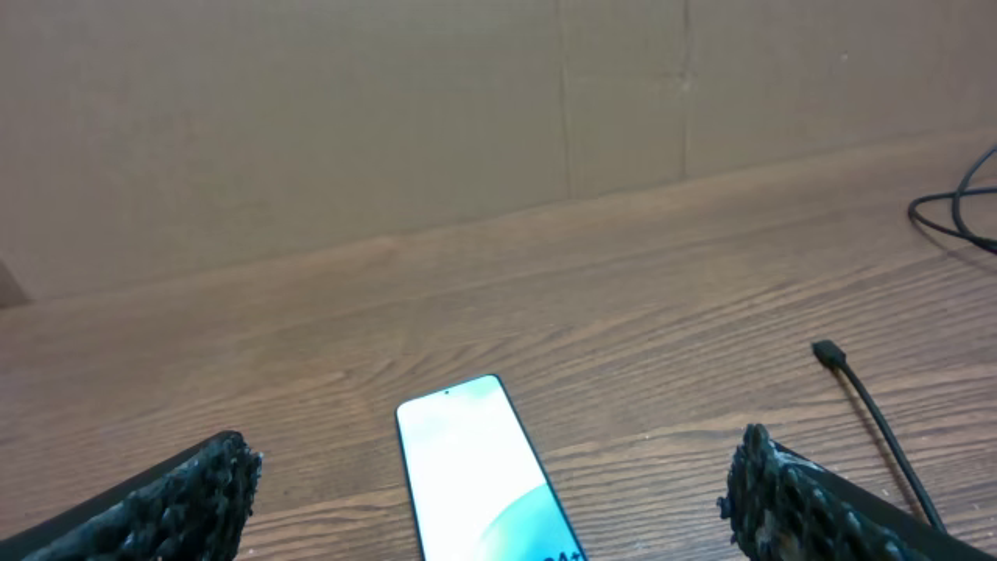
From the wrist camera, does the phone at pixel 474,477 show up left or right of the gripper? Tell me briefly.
Left, I think.
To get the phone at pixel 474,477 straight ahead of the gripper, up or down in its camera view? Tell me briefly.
Go down.
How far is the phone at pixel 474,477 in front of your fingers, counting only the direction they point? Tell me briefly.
I'd say 13.7 centimetres.
